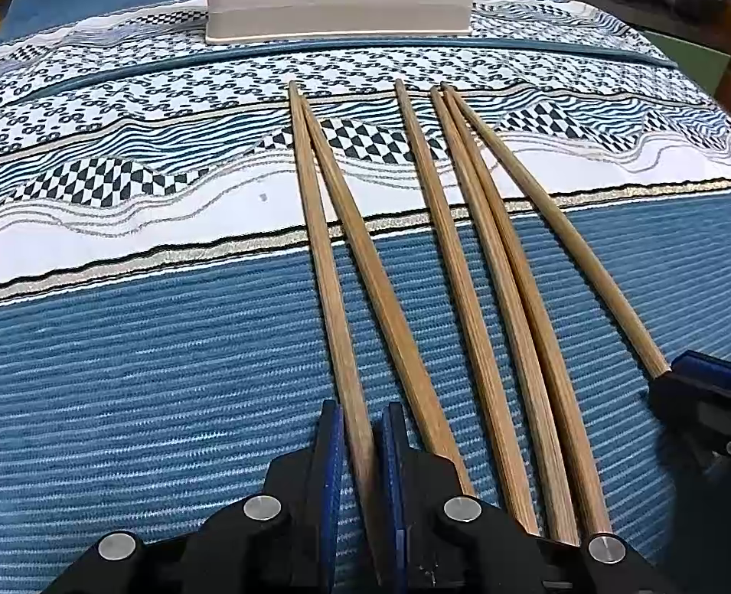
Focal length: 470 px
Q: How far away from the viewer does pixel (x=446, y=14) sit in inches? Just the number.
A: 11.5
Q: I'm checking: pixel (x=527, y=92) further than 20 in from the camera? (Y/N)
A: N.
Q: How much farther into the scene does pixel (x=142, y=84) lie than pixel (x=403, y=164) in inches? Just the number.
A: 1.3
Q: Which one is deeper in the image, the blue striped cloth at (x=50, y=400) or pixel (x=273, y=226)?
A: pixel (x=273, y=226)
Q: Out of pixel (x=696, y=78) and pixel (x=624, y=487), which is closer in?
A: pixel (x=624, y=487)
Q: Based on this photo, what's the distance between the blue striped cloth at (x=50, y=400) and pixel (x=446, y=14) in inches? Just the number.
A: 13.0
